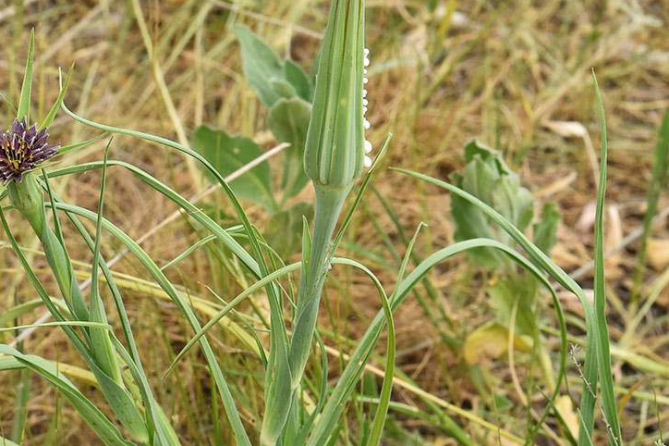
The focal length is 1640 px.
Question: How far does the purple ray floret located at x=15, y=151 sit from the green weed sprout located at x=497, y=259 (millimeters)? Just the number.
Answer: 336

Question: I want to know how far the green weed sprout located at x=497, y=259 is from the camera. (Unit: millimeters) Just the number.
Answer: 807

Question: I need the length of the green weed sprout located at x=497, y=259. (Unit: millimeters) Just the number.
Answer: 118

